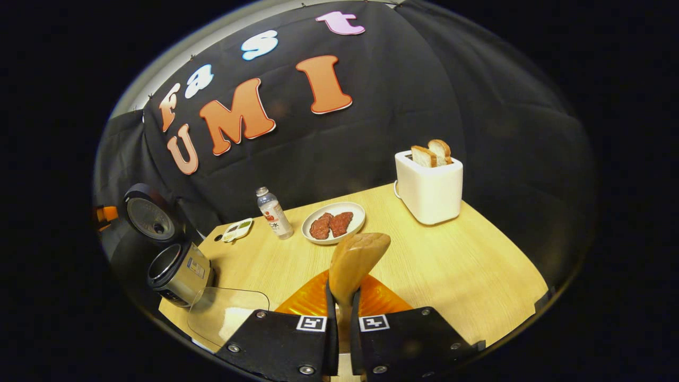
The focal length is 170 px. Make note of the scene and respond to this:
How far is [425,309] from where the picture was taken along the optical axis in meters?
0.062

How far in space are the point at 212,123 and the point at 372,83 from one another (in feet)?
2.473

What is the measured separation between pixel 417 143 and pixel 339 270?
2.349ft

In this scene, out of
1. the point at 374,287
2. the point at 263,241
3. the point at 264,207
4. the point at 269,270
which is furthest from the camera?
the point at 263,241

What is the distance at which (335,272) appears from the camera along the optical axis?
93 mm

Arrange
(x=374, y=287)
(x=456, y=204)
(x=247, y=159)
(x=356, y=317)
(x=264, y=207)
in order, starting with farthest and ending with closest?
(x=247, y=159), (x=264, y=207), (x=456, y=204), (x=374, y=287), (x=356, y=317)

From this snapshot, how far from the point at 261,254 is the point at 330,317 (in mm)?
507

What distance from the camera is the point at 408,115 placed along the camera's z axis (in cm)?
59.2

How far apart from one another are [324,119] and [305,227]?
0.469m

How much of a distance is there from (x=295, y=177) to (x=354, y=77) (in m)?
0.551

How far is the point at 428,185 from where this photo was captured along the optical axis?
0.332 meters

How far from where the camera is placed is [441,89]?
51.0 cm

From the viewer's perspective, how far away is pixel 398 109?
0.579 m

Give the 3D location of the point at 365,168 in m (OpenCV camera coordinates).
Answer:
(0.106, -0.130, 0.710)

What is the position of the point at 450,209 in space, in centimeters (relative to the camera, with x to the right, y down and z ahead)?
(26.7, 4.0, 35.1)

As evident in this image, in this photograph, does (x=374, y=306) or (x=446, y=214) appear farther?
(x=446, y=214)

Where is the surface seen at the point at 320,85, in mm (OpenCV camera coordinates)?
(-80, -491, 532)

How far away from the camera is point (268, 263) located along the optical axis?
429 mm

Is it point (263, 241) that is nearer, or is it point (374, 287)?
point (374, 287)

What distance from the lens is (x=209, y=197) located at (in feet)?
2.615

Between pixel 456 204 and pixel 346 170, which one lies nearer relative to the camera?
pixel 456 204

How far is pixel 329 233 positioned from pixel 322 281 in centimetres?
38.9

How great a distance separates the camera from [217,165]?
0.692 meters
